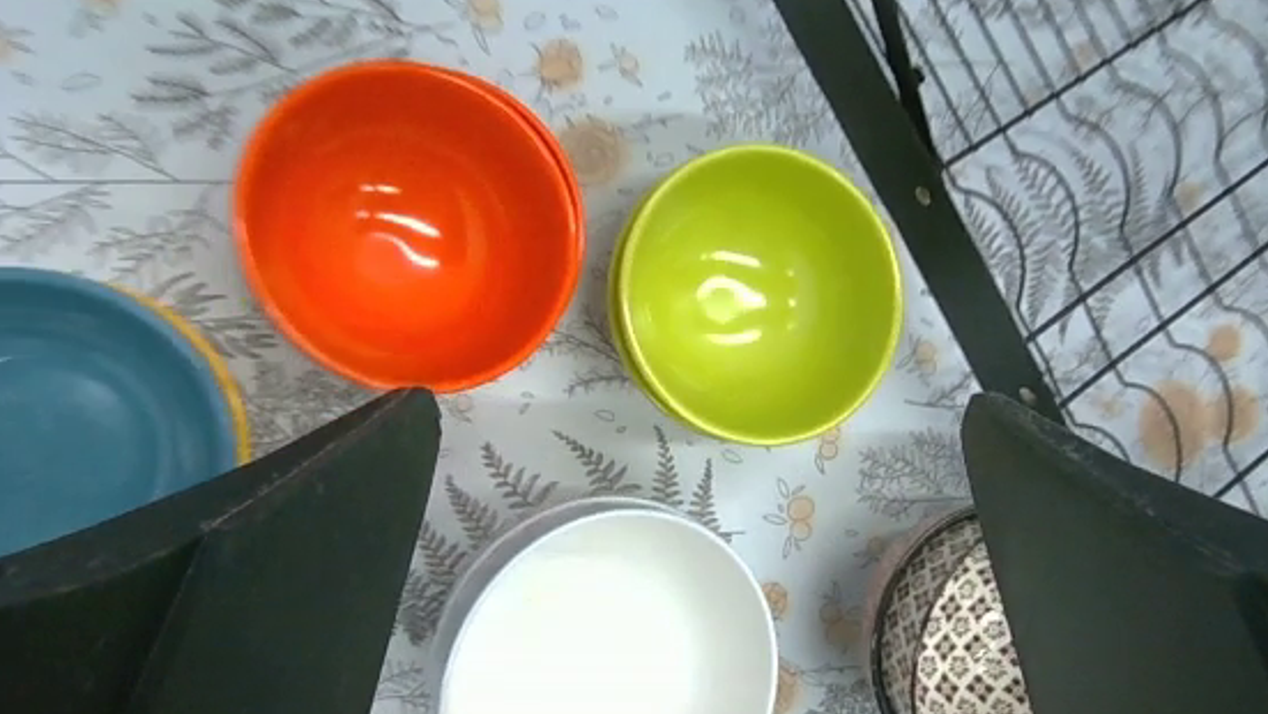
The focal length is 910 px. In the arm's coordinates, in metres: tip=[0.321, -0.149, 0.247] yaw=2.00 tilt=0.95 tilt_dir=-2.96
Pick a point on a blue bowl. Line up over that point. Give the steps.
Blue bowl: at (113, 413)
Where the gripper would land: (520, 367)
Error right in the picture ≈ -0.137 m
Error up in the picture ≈ -0.014 m
Picture right, in the arm's axes = (cos(yaw), sin(yaw)) = (cos(2.00), sin(2.00)) = (-0.416, 0.909)
Picture up, in the arm's axes = (-sin(yaw), cos(yaw)) = (-0.909, -0.416)
Move = error right * picture right + error up * picture up = -0.137 * (-0.416, 0.909) + (-0.014) * (-0.909, -0.416) = (0.070, -0.119) m
Target = tip + move = (0.321, -0.149) + (0.070, -0.119) = (0.391, -0.268) m
Distance to move = sqrt(0.070^2 + (-0.119)^2) = 0.138 m
Lined up already (within 0.02 m)? 0.138 >= 0.02, so no
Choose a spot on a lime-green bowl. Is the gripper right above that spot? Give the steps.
Lime-green bowl: at (758, 268)
Where the gripper would land: (520, 367)
Error right in the picture ≈ 0.097 m
Error up in the picture ≈ 0.042 m
Picture right, in the arm's axes = (cos(yaw), sin(yaw)) = (cos(2.00), sin(2.00)) = (-0.416, 0.909)
Picture up, in the arm's axes = (-sin(yaw), cos(yaw)) = (-0.909, -0.416)
Move = error right * picture right + error up * picture up = 0.097 * (-0.416, 0.909) + 0.042 * (-0.909, -0.416) = (-0.079, 0.071) m
Target = tip + move = (0.321, -0.149) + (-0.079, 0.071) = (0.242, -0.078) m
Distance to move = sqrt((-0.079)^2 + 0.071^2) = 0.106 m
Lined up (within 0.02 m)? 0.106 >= 0.02, so no
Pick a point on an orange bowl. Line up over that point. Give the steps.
Orange bowl: at (410, 233)
Where the gripper would land: (520, 367)
Error right in the picture ≈ -0.045 m
Error up in the picture ≈ 0.048 m
Picture right, in the arm's axes = (cos(yaw), sin(yaw)) = (cos(2.00), sin(2.00)) = (-0.416, 0.909)
Picture up, in the arm's axes = (-sin(yaw), cos(yaw)) = (-0.909, -0.416)
Move = error right * picture right + error up * picture up = -0.045 * (-0.416, 0.909) + 0.048 * (-0.909, -0.416) = (-0.025, -0.061) m
Target = tip + move = (0.321, -0.149) + (-0.025, -0.061) = (0.296, -0.210) m
Distance to move = sqrt((-0.025)^2 + (-0.061)^2) = 0.066 m
Lined up already (within 0.02 m)? 0.066 >= 0.02, so no
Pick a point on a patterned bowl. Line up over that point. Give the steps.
Patterned bowl: at (972, 710)
Where the gripper would land: (520, 367)
Error right in the picture ≈ 0.161 m
Error up in the picture ≈ -0.129 m
Picture right, in the arm's axes = (cos(yaw), sin(yaw)) = (cos(2.00), sin(2.00)) = (-0.416, 0.909)
Picture up, in the arm's axes = (-sin(yaw), cos(yaw)) = (-0.909, -0.416)
Move = error right * picture right + error up * picture up = 0.161 * (-0.416, 0.909) + (-0.129) * (-0.909, -0.416) = (0.050, 0.200) m
Target = tip + move = (0.321, -0.149) + (0.050, 0.200) = (0.371, 0.051) m
Distance to move = sqrt(0.050^2 + 0.200^2) = 0.206 m
Lined up already (within 0.02 m)? 0.206 >= 0.02, so no
